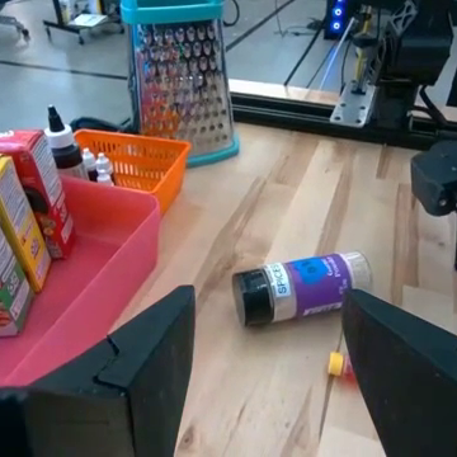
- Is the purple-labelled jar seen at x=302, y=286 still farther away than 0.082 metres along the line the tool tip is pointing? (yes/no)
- Yes.
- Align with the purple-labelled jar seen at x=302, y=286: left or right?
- The answer is right.
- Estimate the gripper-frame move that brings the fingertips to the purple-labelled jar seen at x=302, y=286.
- Go 0.045 metres right, 0.097 metres down and 0.197 metres forward.
